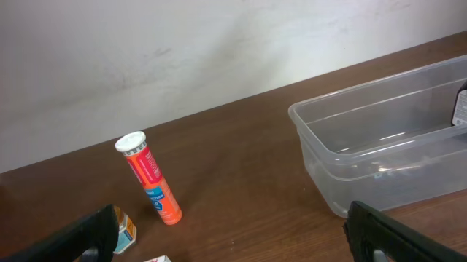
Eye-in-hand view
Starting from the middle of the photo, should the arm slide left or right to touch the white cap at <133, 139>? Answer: left
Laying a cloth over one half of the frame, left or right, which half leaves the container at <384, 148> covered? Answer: right
